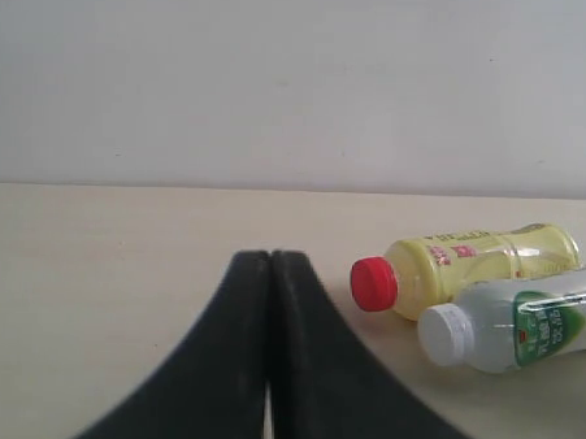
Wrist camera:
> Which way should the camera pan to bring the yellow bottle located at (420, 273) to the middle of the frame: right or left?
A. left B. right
B
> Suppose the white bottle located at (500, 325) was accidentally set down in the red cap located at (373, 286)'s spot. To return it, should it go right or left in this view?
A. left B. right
B
